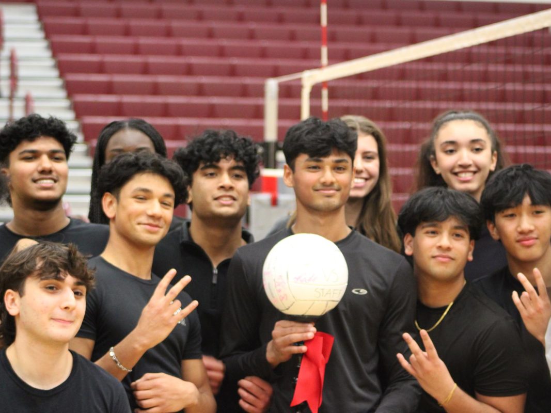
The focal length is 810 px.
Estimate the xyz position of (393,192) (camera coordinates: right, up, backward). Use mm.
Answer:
(1476, 177, -10138)

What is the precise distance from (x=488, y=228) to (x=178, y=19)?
36.7ft

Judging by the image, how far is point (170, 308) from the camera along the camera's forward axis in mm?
3229

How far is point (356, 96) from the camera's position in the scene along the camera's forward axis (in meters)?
12.1

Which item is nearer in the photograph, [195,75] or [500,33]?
[500,33]

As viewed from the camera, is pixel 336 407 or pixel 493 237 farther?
pixel 493 237

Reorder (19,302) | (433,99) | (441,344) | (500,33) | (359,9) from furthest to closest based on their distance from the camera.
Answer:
(359,9) > (433,99) > (500,33) > (441,344) > (19,302)

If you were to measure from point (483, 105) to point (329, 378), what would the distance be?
925 cm

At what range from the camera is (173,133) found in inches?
445

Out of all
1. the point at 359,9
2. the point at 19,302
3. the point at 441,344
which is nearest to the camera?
the point at 19,302

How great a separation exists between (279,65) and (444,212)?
9.58m

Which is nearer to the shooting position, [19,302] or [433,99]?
[19,302]

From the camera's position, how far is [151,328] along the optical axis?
3186mm

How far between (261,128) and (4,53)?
4.58 metres

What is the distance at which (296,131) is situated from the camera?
3793 mm

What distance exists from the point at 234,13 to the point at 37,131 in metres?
11.0

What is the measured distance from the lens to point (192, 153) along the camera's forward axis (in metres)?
4.31

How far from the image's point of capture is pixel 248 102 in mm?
12196

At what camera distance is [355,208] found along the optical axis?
4.78 metres

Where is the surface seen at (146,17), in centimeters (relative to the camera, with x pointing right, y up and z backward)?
(-227, 333, -1434)

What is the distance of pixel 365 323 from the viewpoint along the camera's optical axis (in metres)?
3.49

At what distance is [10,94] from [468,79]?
6.82 m

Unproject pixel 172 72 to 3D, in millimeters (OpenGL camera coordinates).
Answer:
(-1640, 2128, -12901)
